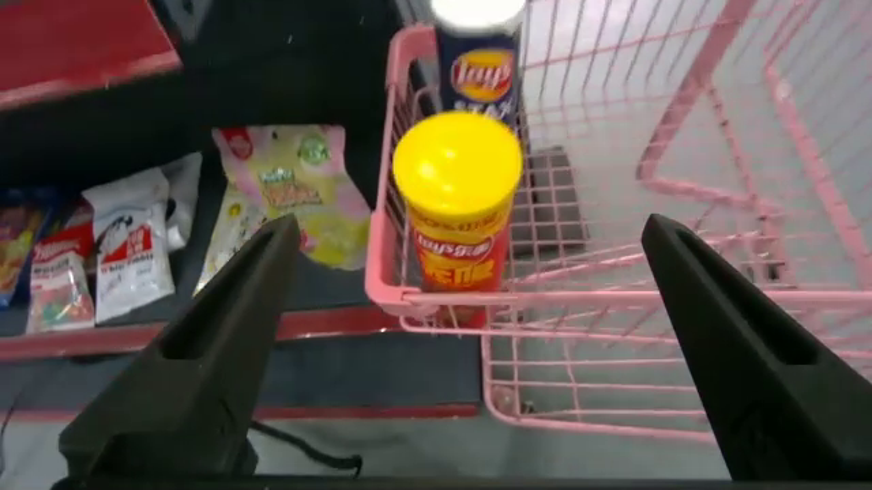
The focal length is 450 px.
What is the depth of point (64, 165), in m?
0.812
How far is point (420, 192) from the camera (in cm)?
23.6
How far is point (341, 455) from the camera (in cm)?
100.3
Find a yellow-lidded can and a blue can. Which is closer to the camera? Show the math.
Yellow-lidded can: at (458, 155), depth ≈ 24.0 cm
Blue can: at (477, 29), depth ≈ 31.3 cm
Comparison: 24.0 < 31.3
Closer: yellow-lidded can
